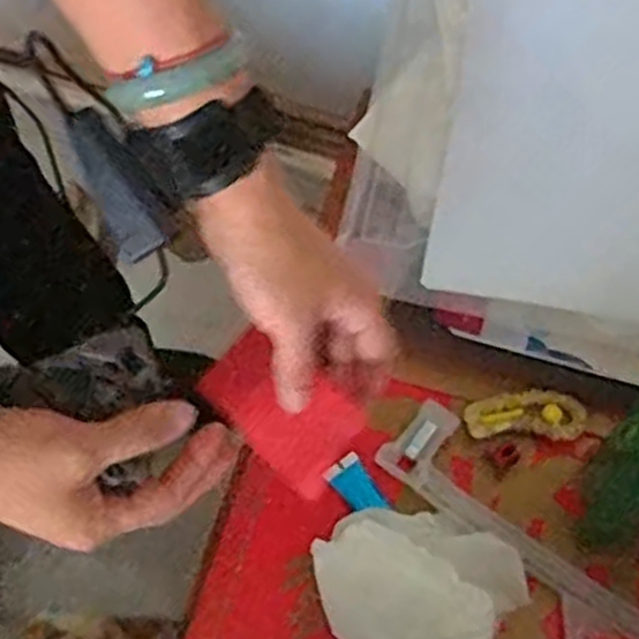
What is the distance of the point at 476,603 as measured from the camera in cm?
51.8

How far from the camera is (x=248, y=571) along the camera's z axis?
1.839 feet

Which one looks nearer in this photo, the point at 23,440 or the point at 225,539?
the point at 23,440

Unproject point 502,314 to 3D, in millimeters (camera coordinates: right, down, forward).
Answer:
(118, -3, 571)

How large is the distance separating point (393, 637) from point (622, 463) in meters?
0.191

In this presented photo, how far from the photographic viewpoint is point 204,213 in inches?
16.90

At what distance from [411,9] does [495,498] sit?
12.81 inches

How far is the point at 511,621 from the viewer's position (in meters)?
0.543

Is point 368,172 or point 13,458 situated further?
point 368,172

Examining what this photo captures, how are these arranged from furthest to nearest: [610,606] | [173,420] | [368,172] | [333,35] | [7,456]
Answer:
[333,35] > [368,172] > [610,606] > [173,420] > [7,456]

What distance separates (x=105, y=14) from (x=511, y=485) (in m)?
0.373

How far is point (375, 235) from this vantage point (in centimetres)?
57.7

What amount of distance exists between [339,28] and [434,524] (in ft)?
1.578

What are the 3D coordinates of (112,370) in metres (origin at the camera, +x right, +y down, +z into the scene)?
(-0.095, 0.024, 0.420)

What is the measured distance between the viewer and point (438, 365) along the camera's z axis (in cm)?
59.5

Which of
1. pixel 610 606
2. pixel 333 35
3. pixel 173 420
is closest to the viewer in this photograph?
pixel 173 420

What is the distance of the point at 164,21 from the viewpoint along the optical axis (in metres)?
0.384

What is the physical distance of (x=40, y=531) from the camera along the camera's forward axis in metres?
0.409

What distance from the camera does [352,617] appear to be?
1.732 ft

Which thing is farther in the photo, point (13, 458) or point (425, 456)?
point (425, 456)

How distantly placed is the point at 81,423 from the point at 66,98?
1.095 feet

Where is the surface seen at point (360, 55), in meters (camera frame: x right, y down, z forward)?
(0.039, -0.239, 0.833)

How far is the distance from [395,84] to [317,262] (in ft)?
0.720
